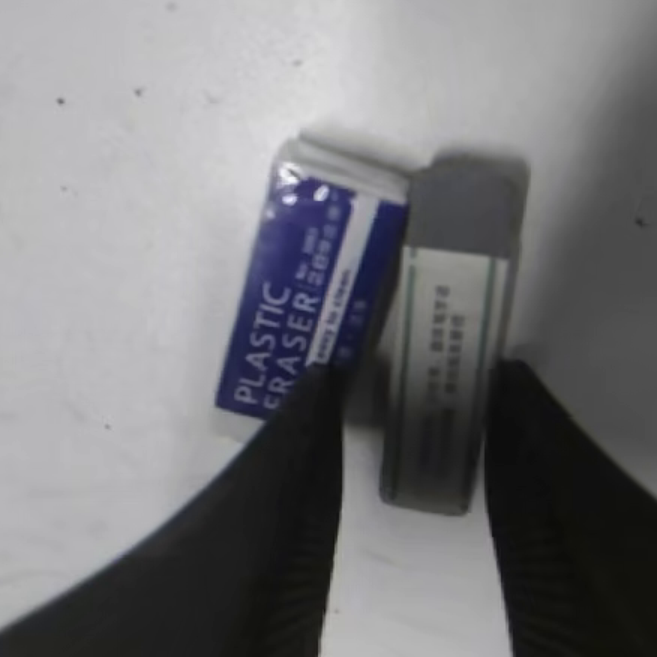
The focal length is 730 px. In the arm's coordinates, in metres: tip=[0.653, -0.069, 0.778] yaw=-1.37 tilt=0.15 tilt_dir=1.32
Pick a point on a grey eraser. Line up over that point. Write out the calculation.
Grey eraser: at (447, 351)
Where the gripper would land: (416, 424)
Offset right in the image ≈ 0.006 m
Offset up in the image ≈ 0.019 m
Image right, in the arm's axes = (cos(yaw), sin(yaw)) = (cos(-1.37), sin(-1.37)) = (0.199, -0.980)
Image up, in the arm's axes = (-sin(yaw), cos(yaw)) = (0.980, 0.199)
Move = offset right · image right + offset up · image up = 0.006 · (0.199, -0.980) + 0.019 · (0.980, 0.199) = (0.020, -0.002) m
Target = tip + move = (0.653, -0.069) + (0.020, -0.002) = (0.673, -0.071) m
Distance to move = √(0.020² + (-0.002)²) = 0.02010 m
Lined up to begin with (within 0.02 m)? 0.02010 ≥ 0.02, so no
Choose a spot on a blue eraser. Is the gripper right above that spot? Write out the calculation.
Blue eraser: at (309, 306)
Where the gripper would land: (416, 424)
Offset right in the image ≈ -0.014 m
Offset up in the image ≈ 0.024 m
Image right, in the arm's axes = (cos(yaw), sin(yaw)) = (cos(-1.37), sin(-1.37)) = (0.199, -0.980)
Image up, in the arm's axes = (-sin(yaw), cos(yaw)) = (0.980, 0.199)
Move = offset right · image right + offset up · image up = -0.014 · (0.199, -0.980) + 0.024 · (0.980, 0.199) = (0.021, 0.018) m
Target = tip + move = (0.653, -0.069) + (0.021, 0.018) = (0.674, -0.051) m
Distance to move = √(0.021² + 0.018²) = 0.028 m
Lined up (within 0.02 m)? 0.028 ≥ 0.02, so no
